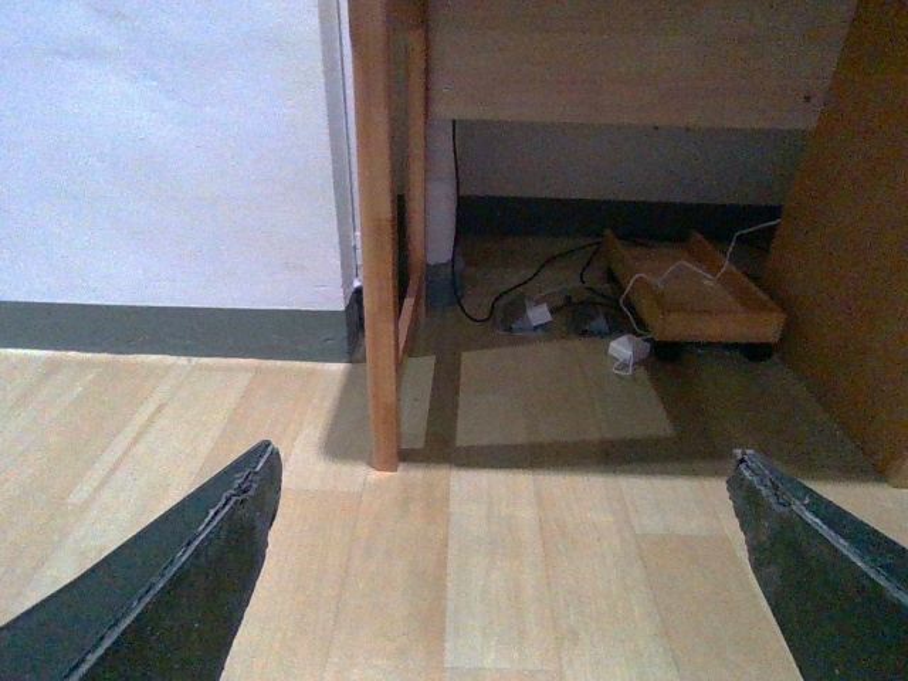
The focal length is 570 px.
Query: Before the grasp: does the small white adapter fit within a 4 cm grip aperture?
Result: No
